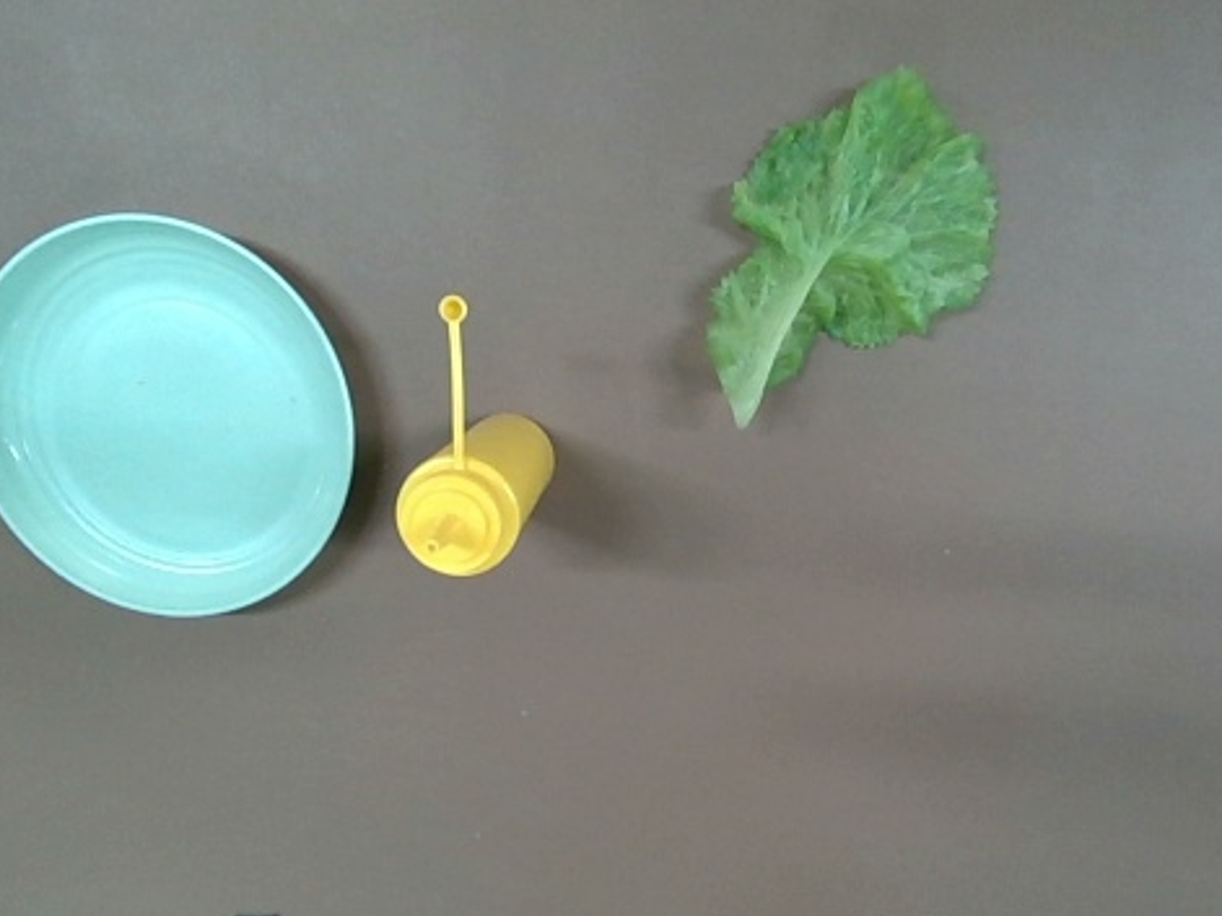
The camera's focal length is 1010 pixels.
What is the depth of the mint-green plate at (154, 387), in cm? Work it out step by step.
Actual span ≈ 19.8 cm
Opposite edges: (155, 216), (155, 613)
Apparent span = 613 − 216 = 397 px
Depth = focal length × actual span ÷ apparent span = 1010 × 19.8 ÷ 397 = 50.4 cm
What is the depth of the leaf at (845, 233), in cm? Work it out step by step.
Actual span ≈ 13.9 cm
Opposite edges: (715, 302), (982, 163)
Apparent span = √((982 − 715)² + (302 − 163)²) = 301 px
Depth = focal length × actual span ÷ apparent span = 1010 × 13.9 ÷ 301 = 46.6 cm
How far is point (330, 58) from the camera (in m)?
0.47
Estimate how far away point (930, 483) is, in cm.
51.4
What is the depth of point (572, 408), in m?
0.51
